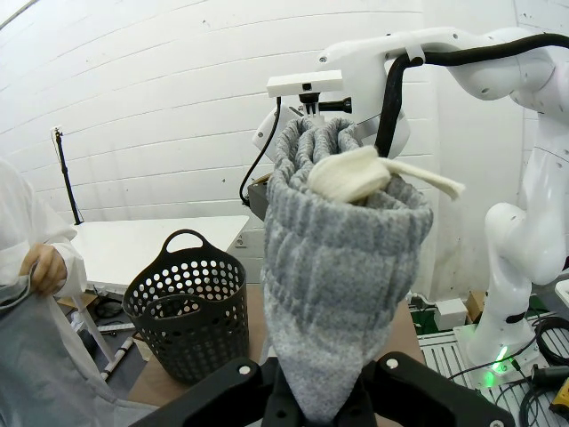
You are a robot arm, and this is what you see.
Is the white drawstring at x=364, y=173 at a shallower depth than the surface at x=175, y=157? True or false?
true
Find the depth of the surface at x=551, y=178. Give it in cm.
44.1 cm
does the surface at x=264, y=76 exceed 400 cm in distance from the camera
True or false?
false
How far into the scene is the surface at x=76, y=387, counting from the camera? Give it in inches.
18.1 in
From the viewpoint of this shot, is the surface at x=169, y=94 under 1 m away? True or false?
false
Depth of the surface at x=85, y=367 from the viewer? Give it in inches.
20.2 in
